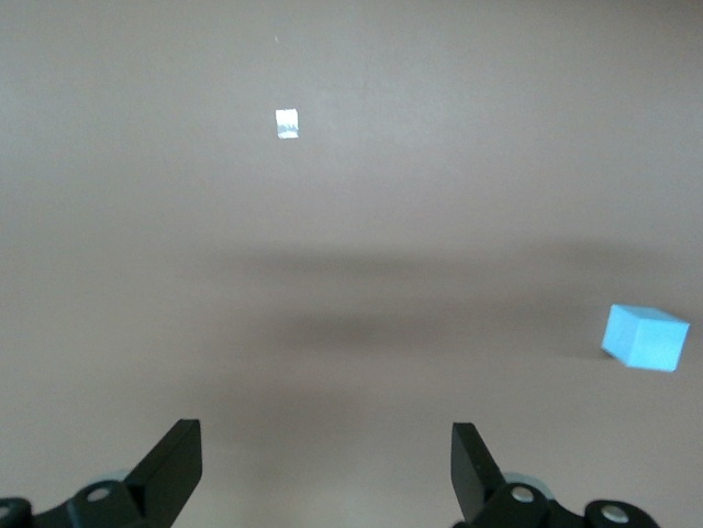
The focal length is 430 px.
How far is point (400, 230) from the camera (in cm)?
53.7
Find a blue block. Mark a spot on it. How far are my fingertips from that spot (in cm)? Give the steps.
Where the fingertips would meet: pixel (328, 429), depth ≈ 16.4 cm
Blue block: pixel (645, 338), depth ≈ 51.5 cm
Forward = object depth - fingertip depth = 51.5 - 16.4 = 35.1 cm
Right of the fingertips ≈ 36.5 cm
Down from the fingertips ≈ 2.2 cm
Straight-line distance = sqrt(forward^2 + right^2 + down^2) = sqrt(35.1^2 + 36.5^2 + 2.2^2) = 50.7 cm
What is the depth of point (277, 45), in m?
0.485
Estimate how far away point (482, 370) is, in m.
0.582
